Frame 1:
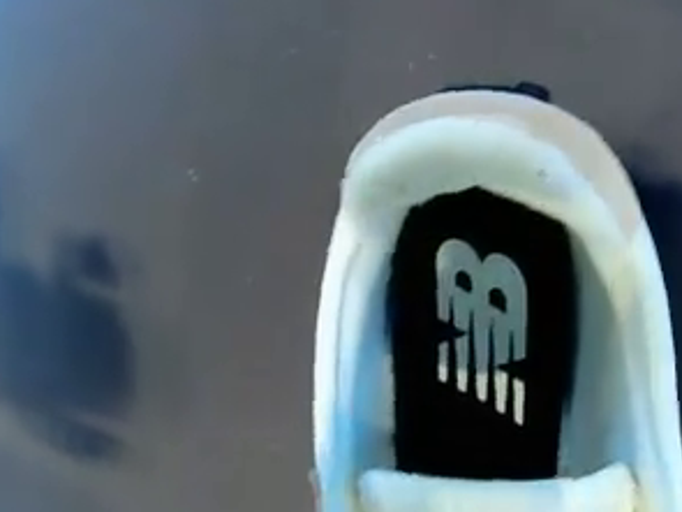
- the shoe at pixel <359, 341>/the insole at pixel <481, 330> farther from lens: the insole
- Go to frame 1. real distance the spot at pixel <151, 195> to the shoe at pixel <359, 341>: 172 millimeters
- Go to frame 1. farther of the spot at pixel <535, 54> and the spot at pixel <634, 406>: the spot at pixel <535, 54>
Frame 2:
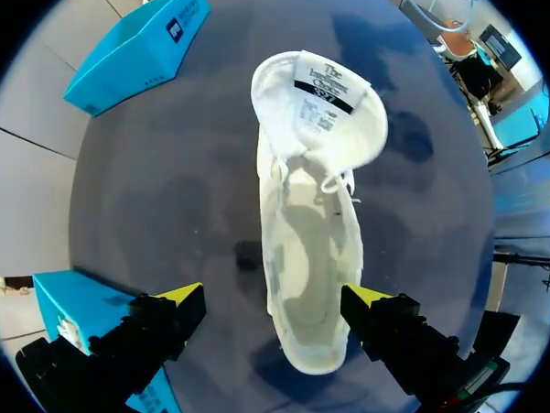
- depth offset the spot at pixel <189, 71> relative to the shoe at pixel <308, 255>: 67 millimeters
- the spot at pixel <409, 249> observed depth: 210 millimeters
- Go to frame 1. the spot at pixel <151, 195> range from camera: 245 millimeters
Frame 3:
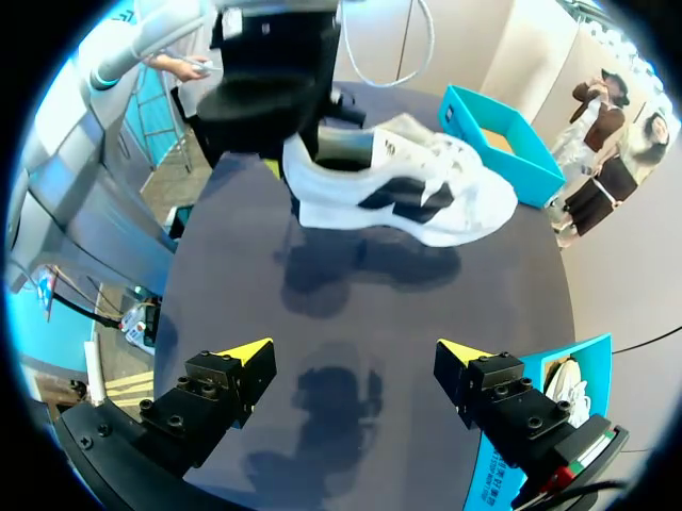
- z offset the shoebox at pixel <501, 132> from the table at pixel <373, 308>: 263 millimeters
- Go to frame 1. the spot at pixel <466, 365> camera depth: 146 millimeters
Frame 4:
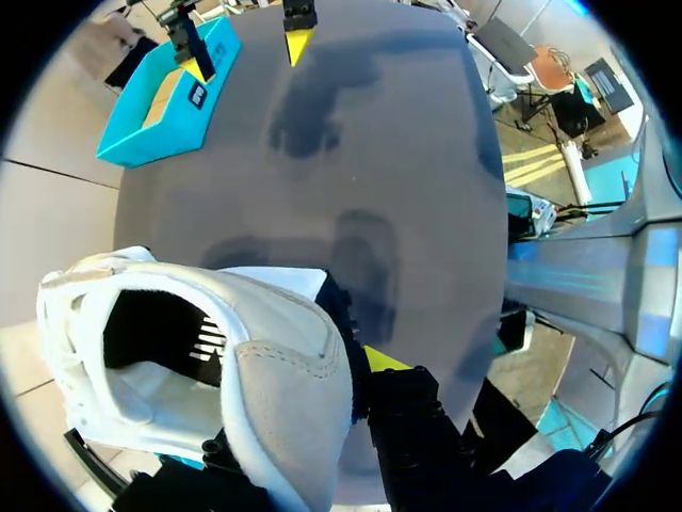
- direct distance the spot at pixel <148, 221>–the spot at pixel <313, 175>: 413 millimeters
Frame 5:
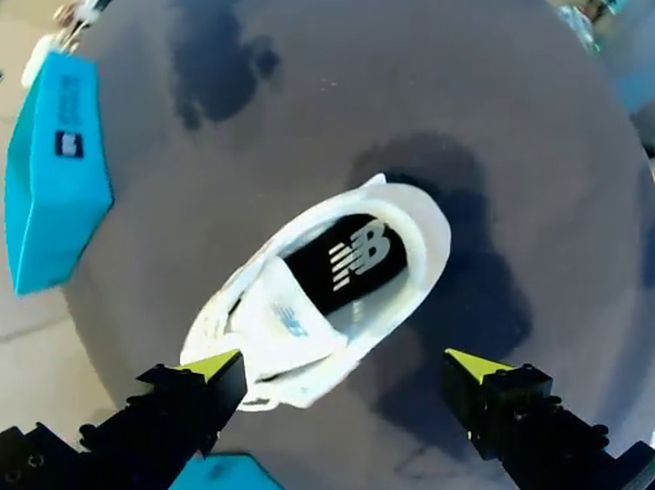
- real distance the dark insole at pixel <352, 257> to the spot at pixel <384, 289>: 32 millimeters
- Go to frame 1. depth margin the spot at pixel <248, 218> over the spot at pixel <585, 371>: 97 millimeters
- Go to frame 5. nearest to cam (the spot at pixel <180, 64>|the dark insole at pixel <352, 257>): the dark insole at pixel <352, 257>
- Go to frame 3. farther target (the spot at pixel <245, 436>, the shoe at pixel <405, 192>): the spot at pixel <245, 436>
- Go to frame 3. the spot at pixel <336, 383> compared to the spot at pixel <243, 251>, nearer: the spot at pixel <336, 383>
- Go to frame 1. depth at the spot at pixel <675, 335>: 154 millimeters
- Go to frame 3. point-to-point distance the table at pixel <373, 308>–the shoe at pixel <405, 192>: 215 millimeters
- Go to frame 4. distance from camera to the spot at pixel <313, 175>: 369 millimeters
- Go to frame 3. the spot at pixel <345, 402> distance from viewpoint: 300 millimeters
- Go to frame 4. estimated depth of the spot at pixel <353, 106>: 363 millimeters
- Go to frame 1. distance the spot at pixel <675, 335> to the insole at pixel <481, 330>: 84 millimeters
